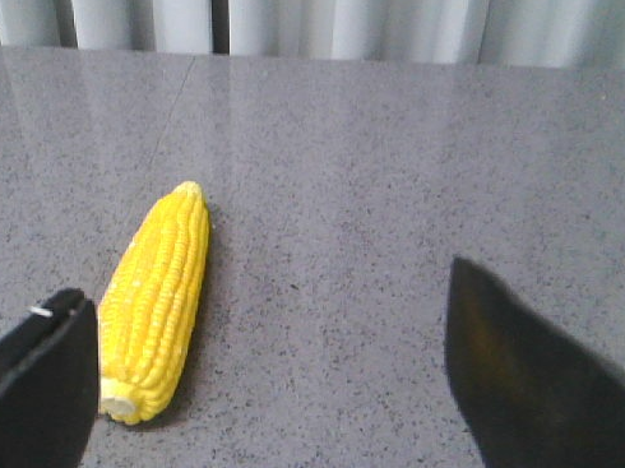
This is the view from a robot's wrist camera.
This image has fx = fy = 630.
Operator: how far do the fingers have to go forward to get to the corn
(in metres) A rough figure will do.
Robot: 0.18 m.
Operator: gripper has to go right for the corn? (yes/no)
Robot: No.
